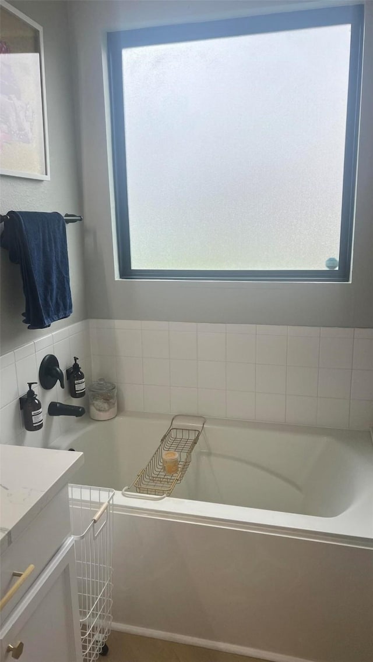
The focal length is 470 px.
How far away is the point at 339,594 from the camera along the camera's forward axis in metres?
1.50

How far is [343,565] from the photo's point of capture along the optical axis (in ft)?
4.85

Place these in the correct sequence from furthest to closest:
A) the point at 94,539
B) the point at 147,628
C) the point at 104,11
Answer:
the point at 104,11
the point at 147,628
the point at 94,539

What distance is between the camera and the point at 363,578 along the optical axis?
4.83 ft

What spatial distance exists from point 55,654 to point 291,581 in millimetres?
774

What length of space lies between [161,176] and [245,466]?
1424 mm

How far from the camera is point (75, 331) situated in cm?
223

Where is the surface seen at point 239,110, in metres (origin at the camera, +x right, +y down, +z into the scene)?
(0.23, -0.97, 2.06)

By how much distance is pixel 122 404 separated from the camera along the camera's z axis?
243 cm

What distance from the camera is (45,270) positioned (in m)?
1.80

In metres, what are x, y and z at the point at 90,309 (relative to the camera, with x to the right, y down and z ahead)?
(-0.48, -0.11, 2.35)

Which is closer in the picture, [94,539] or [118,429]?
[94,539]

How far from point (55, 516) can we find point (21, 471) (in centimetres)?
13

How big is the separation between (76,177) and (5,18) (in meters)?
0.69

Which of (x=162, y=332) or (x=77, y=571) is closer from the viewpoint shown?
(x=77, y=571)

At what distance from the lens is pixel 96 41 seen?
2068 mm

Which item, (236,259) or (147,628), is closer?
(147,628)

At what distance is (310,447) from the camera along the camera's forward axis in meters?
2.10

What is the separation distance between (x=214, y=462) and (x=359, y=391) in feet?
2.44

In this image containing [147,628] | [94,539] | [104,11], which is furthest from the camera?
[104,11]

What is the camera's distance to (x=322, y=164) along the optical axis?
201 cm

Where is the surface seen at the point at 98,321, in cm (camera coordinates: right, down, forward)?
(-44, -5, 236)

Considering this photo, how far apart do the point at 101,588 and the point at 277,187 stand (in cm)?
175
